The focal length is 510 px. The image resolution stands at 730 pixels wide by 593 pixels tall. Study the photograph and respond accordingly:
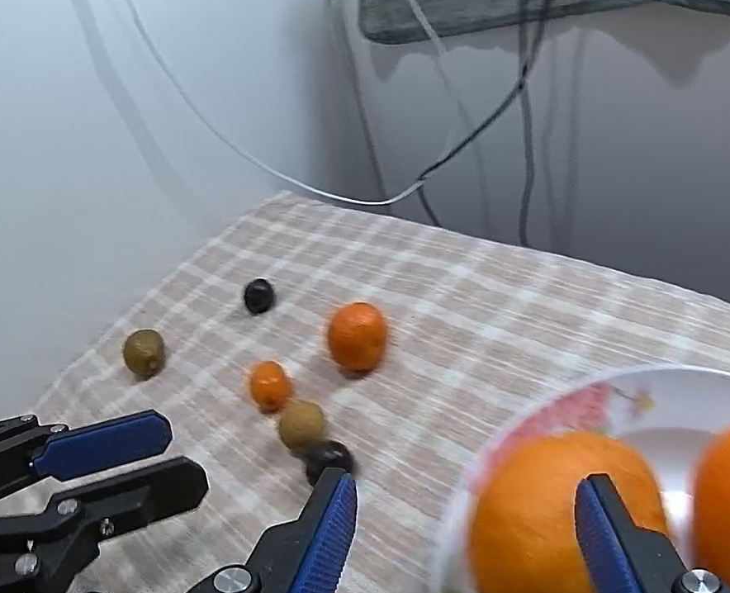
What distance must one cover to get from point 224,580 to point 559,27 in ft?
1.445

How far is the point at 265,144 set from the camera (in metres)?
0.513

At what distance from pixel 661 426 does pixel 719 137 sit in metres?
0.278

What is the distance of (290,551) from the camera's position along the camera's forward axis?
86mm

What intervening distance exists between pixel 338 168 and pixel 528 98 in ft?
0.810

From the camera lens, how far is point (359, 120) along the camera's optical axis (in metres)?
0.598

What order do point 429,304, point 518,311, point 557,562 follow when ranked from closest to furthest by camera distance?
1. point 557,562
2. point 518,311
3. point 429,304

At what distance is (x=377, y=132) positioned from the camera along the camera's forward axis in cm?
59.2

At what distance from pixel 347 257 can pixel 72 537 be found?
0.296 m

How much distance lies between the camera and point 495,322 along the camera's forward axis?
0.289 metres

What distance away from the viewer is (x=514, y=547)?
0.123 metres

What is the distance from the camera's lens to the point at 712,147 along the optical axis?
329mm

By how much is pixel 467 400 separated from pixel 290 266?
202 mm

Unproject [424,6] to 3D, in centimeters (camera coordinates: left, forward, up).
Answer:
(-4.3, 43.0, 28.0)

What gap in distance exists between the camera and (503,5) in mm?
379

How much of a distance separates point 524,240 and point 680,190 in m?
0.194

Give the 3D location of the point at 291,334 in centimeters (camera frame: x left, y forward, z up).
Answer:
(4.9, 33.5, -2.5)

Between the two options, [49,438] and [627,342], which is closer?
[49,438]

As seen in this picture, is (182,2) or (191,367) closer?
(191,367)

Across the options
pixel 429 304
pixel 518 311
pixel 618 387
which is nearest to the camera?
pixel 618 387

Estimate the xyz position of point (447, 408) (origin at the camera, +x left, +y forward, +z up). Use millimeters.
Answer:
(-41, 251, -57)

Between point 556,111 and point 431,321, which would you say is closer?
point 431,321

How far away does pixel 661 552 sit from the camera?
72 millimetres
